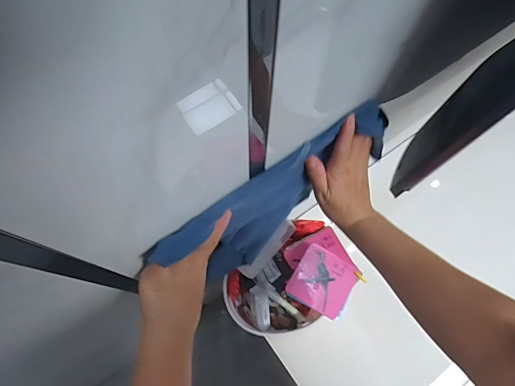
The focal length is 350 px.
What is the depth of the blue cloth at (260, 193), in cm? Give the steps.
Edges: (145, 264), (378, 106)
Physical size ≈ 36.0 cm
Apparent size = √((378 − 145)² + (264 − 106)²) = 282 px
Distance from the camera = focal length × physical size ÷ apparent size = 350 × 36.0 ÷ 282 = 44.7 cm
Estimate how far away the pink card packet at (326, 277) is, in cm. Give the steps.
Edges: (296, 266), (348, 296)
Physical size ≈ 9.5 cm
Apparent size = √((348 − 296)² + (296 − 266)²) = 60 px
Distance from the camera = focal length × physical size ÷ apparent size = 350 × 9.5 ÷ 60 = 55.4 cm
